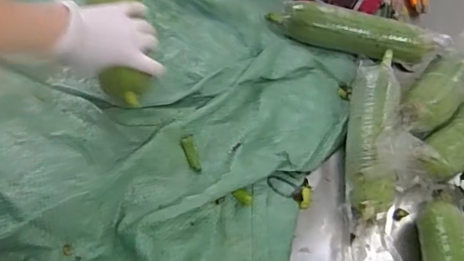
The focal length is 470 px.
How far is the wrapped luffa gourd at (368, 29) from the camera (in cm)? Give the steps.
Endpoints: (269, 14), (436, 51)
True size ≈ 25.9 cm
Size in pixels = √((436 - 269)² + (51 - 14)²) = 171 px
Distance from the camera = focal length · true size / size in pixels = 470 · 25.9 / 171 = 71.2 cm
